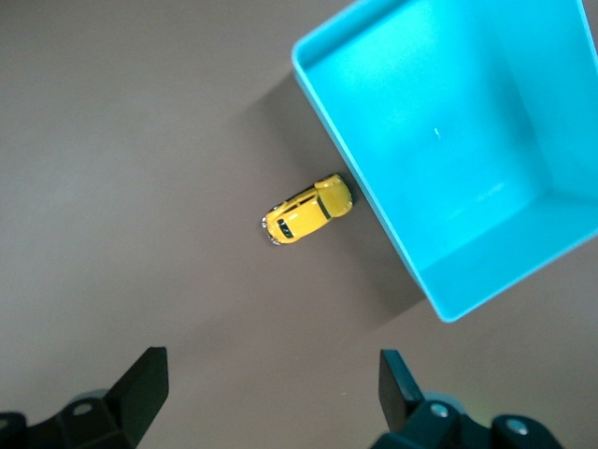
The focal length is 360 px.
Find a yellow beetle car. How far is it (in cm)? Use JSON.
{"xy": [300, 215], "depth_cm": 40.6}
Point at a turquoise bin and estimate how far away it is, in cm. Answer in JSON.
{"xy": [455, 107], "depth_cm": 42.7}
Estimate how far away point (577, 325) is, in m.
0.54
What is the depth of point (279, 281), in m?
0.46
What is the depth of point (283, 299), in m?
0.47
